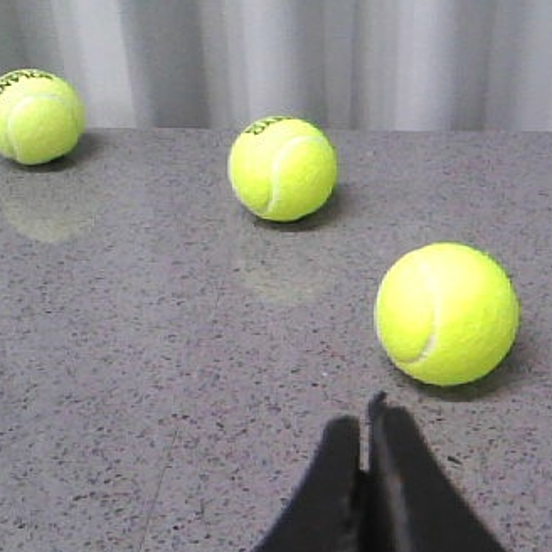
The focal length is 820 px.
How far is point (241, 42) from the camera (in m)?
0.66
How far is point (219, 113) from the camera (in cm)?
70.5
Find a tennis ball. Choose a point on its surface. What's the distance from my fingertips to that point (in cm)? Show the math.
Where the fingertips would meet: at (371, 473), depth ≈ 11.7 cm
Tennis ball: at (448, 310), depth ≈ 36.3 cm
Forward = object depth - fingertip depth = 36.3 - 11.7 = 24.6 cm
Right of the fingertips ≈ 3.5 cm
Down from the fingertips ≈ -0.5 cm
Total distance = √(forward² + right² + down²) = √(24.6² + 3.5² + (-0.5)²) = 24.9 cm
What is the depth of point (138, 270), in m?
0.49
